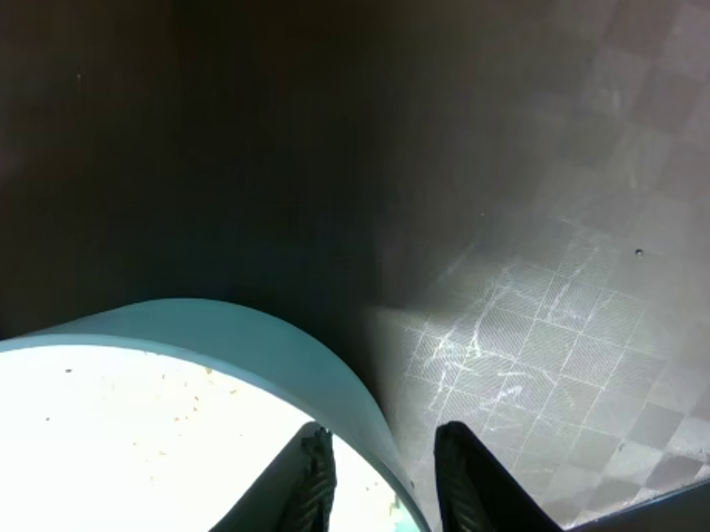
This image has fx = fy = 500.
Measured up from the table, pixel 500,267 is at 0.0 centimeters.
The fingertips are 3.6 centimeters off the table.
